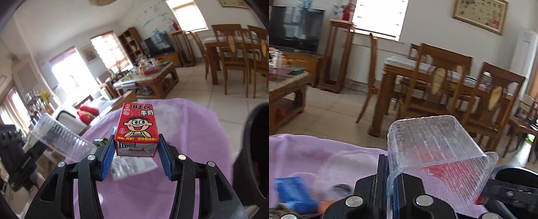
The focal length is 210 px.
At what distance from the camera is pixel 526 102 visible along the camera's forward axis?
318.1 centimetres

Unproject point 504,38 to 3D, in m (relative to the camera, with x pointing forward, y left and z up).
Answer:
(3.496, -1.909, 1.318)

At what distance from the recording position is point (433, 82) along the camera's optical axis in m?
1.74

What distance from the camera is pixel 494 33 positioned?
347.6cm

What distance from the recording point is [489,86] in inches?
69.75

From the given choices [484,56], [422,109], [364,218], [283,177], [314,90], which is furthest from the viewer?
[484,56]

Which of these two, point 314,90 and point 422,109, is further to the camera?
point 314,90

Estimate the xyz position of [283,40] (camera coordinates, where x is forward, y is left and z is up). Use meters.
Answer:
(3.160, 2.093, 1.238)

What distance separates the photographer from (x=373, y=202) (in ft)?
0.27

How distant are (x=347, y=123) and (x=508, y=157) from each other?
2.18 metres

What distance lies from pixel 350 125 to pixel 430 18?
2.34 m

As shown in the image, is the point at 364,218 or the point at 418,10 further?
the point at 418,10

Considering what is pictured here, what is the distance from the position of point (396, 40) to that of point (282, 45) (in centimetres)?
204.1

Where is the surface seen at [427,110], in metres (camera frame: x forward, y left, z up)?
(1.853, -0.207, -0.008)

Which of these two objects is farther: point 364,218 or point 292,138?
point 292,138

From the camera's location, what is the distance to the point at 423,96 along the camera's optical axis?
6.260 ft

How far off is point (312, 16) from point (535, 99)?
383.7cm

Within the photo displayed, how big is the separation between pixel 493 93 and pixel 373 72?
1.25 metres

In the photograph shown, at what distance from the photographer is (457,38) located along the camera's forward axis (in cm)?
353.6

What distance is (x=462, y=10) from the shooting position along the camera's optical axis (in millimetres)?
3370

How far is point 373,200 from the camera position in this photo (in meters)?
0.08

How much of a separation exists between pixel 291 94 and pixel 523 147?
11.590 ft

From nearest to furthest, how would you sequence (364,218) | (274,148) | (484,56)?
(364,218)
(274,148)
(484,56)
